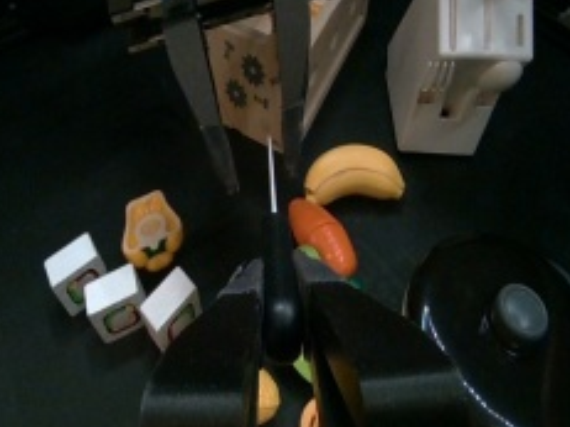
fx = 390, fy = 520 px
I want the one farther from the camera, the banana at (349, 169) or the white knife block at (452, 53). The banana is deeper.
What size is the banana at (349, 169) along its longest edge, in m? 0.081m end to end.
